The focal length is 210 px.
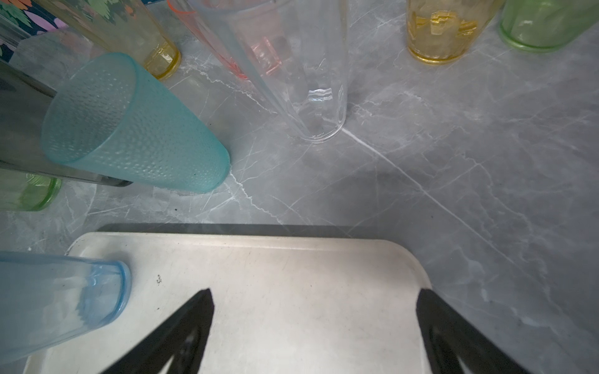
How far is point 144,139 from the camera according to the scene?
139 millimetres

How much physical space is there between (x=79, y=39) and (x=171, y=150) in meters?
0.48

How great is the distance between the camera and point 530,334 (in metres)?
0.14

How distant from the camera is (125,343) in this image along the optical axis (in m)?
0.20

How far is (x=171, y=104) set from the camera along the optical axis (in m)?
0.16

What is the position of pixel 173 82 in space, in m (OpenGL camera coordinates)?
(-0.203, 0.134, -0.304)

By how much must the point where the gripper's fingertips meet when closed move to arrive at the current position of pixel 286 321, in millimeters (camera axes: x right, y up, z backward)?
(-21, -60, -82)

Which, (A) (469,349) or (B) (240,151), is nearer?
(A) (469,349)

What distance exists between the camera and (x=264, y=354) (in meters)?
0.17

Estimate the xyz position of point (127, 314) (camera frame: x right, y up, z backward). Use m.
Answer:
(-0.188, -0.127, -0.212)

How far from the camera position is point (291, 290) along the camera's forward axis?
0.18 metres

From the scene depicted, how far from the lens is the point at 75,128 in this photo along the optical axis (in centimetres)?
15.2

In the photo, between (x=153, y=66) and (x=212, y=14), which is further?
(x=153, y=66)

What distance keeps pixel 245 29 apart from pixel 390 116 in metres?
0.16

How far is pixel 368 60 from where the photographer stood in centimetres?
23.4

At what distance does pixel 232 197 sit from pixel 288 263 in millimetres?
91

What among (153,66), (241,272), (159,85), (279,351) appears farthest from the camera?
(153,66)

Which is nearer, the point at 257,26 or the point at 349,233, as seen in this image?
the point at 257,26

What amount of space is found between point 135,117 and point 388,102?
0.21 m

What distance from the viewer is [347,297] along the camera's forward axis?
170 mm

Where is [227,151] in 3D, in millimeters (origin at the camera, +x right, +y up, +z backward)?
(-99, 32, -245)

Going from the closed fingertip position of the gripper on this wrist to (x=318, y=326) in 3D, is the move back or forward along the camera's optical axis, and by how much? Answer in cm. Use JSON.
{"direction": "forward", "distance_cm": 7.5}

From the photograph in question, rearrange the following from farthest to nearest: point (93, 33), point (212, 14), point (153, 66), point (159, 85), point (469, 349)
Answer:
point (153, 66) → point (93, 33) → point (159, 85) → point (212, 14) → point (469, 349)

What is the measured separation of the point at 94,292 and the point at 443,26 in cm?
37.4

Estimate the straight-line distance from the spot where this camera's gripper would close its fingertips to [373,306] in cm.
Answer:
9.4

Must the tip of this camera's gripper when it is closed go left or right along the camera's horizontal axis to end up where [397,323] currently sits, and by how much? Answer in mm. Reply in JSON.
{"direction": "right", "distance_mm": 64}

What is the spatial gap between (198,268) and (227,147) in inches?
4.93
